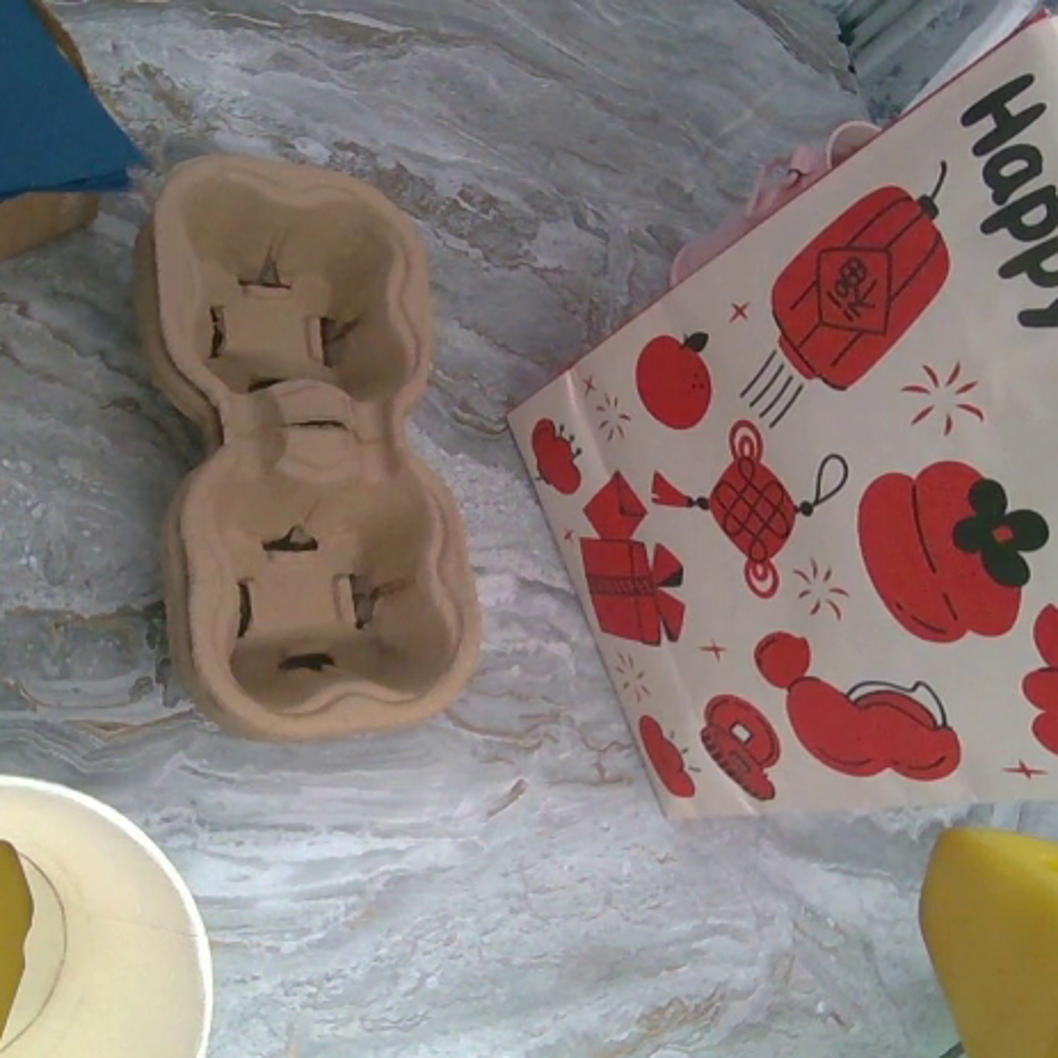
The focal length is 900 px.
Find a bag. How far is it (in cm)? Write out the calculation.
Location: (860, 485)
Opposite edges: (786, 208), (1024, 797)
Size in the image = sqrt((1024 - 786)^2 + (797 - 208)^2) = 635 px
True size ≈ 20.1 cm
Depth = focal length * true size / size in the image = 900 * 20.1 / 635 = 28.5 cm
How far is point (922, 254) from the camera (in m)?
0.25
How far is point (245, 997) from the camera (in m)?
0.31
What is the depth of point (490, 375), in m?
0.44
